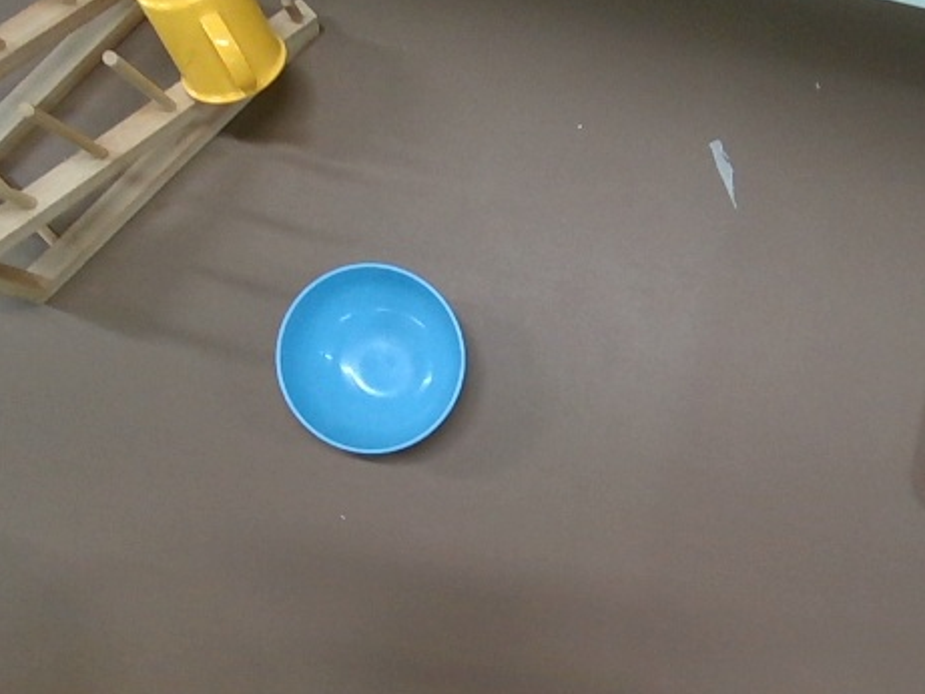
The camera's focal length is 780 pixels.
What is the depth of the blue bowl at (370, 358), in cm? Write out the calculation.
Real size ~ 13.8 cm
Edges: (371, 263), (371, 454)
Size in the image = 454 - 263 = 191 px
Distance from the camera = focal length * real size / size in the image = 780 * 13.8 / 191 = 56.4 cm
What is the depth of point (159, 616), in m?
0.616
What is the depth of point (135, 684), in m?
0.619
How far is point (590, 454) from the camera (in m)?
0.608
